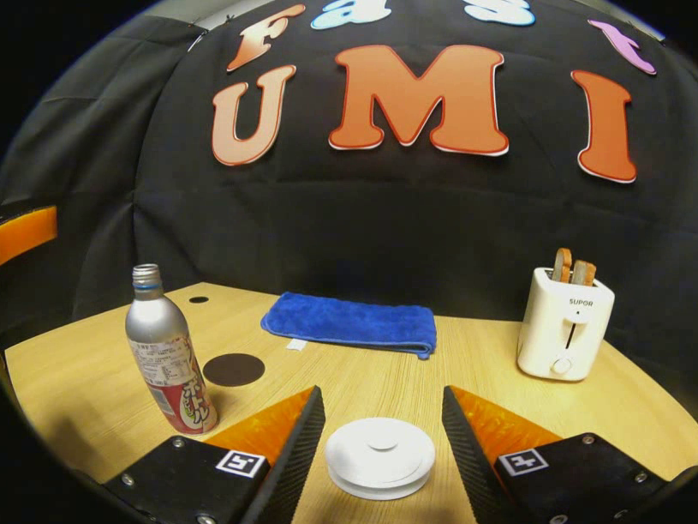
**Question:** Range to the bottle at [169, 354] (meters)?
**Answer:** Approx. 0.174m

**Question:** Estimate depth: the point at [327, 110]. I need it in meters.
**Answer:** Approx. 0.521m

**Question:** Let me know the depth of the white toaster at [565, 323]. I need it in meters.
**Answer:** Approx. 0.259m

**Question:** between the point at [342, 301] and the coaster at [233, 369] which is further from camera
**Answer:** The point at [342, 301]

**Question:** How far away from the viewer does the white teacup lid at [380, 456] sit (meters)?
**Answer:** Approx. 0.134m

